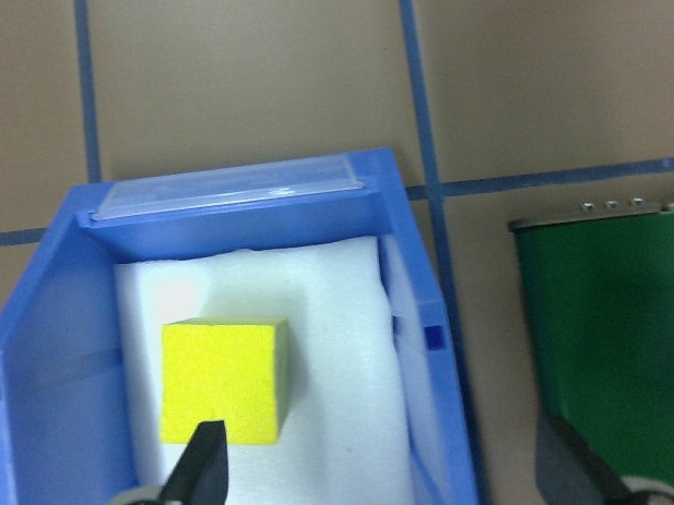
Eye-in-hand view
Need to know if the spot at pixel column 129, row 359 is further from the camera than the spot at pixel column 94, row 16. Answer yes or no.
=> No.
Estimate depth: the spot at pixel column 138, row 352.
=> ~0.321 m.
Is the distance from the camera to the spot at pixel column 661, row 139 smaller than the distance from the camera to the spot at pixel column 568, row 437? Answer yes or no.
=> No.
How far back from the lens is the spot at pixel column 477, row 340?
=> ~0.345 m.
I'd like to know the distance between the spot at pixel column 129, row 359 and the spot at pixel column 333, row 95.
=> ~0.225 m.
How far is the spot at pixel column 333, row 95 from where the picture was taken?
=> ~0.360 m.
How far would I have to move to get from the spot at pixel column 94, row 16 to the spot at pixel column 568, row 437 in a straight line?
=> ~0.407 m.
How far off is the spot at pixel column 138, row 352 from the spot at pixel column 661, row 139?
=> ~0.381 m.
